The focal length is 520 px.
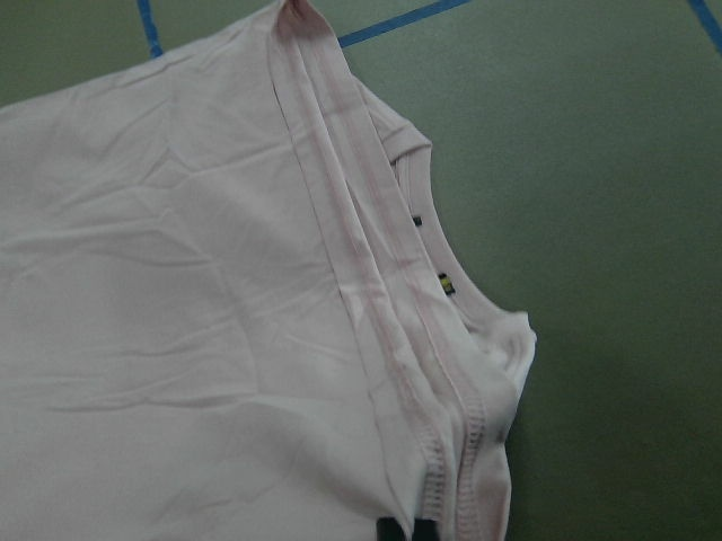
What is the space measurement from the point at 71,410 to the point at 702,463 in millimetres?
404

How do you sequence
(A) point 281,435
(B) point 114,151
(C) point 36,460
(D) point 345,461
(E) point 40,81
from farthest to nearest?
(E) point 40,81 → (B) point 114,151 → (C) point 36,460 → (A) point 281,435 → (D) point 345,461

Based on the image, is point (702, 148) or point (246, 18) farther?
point (246, 18)

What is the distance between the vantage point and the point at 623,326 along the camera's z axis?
333 mm

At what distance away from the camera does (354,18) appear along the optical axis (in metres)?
0.42

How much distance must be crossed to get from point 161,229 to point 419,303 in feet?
0.64

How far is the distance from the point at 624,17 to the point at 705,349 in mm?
248

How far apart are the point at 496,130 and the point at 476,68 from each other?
54mm

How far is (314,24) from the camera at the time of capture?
0.41 m

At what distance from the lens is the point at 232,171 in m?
0.39

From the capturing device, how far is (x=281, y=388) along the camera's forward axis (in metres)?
0.34

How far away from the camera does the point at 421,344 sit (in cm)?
32.1

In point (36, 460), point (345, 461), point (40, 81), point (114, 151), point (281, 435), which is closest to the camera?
point (345, 461)

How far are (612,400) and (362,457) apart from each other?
158 millimetres

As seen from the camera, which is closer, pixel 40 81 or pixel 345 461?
pixel 345 461

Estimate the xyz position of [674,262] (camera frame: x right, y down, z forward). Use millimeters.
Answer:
(203, -4, 339)

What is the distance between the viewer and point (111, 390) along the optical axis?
0.36 metres

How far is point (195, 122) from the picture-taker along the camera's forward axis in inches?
15.86

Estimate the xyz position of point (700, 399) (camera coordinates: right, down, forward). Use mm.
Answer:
(206, 80, 317)

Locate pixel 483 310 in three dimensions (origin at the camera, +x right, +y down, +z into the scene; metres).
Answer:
(0.079, 0.027, 0.340)

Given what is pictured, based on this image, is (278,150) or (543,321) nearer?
(543,321)

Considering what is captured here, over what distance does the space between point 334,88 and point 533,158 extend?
155 millimetres

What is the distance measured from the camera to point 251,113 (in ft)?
1.31
